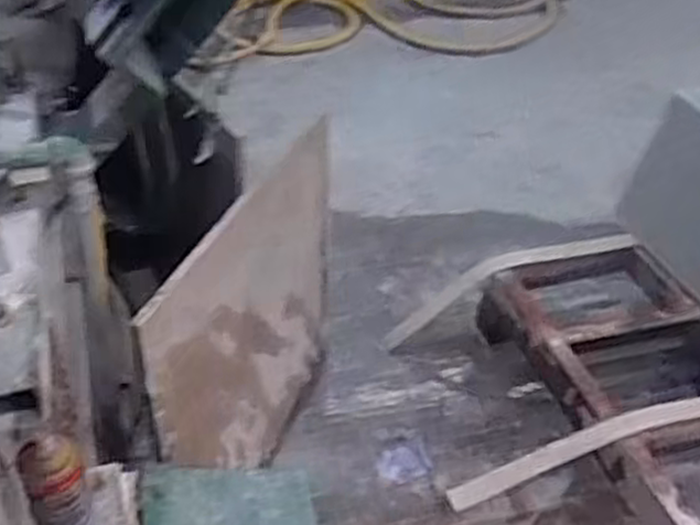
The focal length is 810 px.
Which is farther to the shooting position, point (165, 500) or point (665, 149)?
point (665, 149)

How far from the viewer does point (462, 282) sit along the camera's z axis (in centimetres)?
189.5

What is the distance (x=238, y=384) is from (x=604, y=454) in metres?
0.665

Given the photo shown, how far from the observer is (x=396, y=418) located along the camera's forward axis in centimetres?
178.9

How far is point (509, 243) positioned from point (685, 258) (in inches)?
24.43

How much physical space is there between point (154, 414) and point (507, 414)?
0.960 metres

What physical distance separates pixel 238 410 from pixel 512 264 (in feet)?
2.595

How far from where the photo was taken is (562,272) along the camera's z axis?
78.55 inches

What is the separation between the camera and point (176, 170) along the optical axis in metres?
1.606

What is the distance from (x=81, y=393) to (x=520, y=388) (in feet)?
3.169

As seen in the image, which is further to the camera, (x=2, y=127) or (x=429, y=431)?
(x=429, y=431)

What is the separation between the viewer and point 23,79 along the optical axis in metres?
1.231

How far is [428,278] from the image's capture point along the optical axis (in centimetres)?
216.8

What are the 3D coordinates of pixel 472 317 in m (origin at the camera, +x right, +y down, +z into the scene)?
(0.296, 0.133, 2.020)

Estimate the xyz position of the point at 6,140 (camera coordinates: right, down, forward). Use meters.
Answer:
(-0.477, -0.169, 1.087)

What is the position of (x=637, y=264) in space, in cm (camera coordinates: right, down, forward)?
(68.9, 0.3, 201.8)

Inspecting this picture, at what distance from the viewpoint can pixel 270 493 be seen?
1.131 meters

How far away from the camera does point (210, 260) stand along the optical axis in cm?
111.7

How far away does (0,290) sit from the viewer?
859 mm

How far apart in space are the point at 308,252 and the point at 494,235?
3.345ft

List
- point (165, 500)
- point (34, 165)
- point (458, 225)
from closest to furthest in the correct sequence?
point (34, 165)
point (165, 500)
point (458, 225)

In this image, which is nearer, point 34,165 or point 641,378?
point 34,165

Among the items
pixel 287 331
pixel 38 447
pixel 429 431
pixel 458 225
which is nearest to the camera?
pixel 38 447
